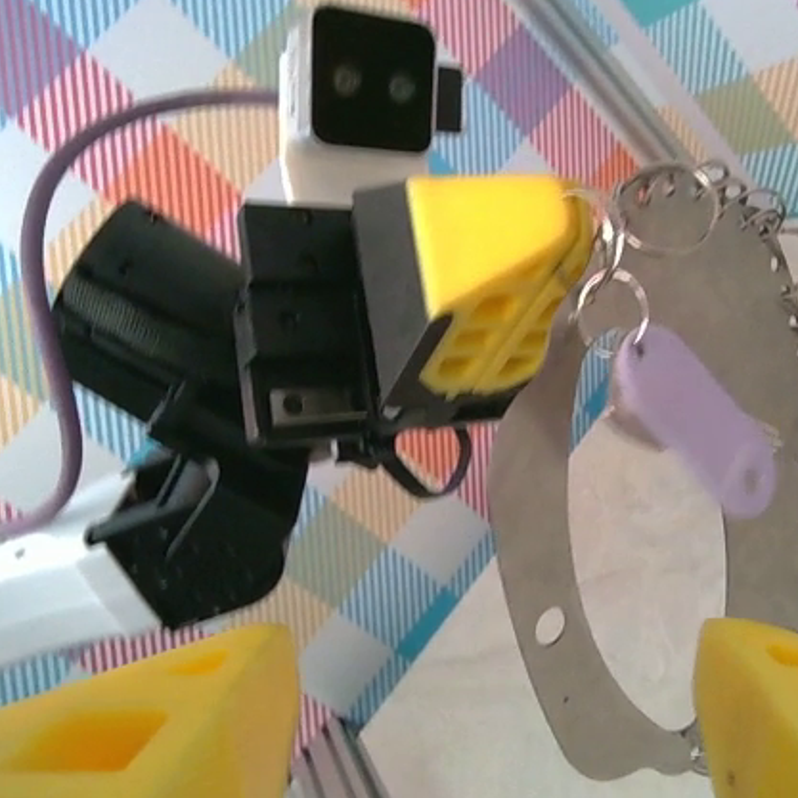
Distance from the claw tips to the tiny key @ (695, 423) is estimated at 8.2 cm.
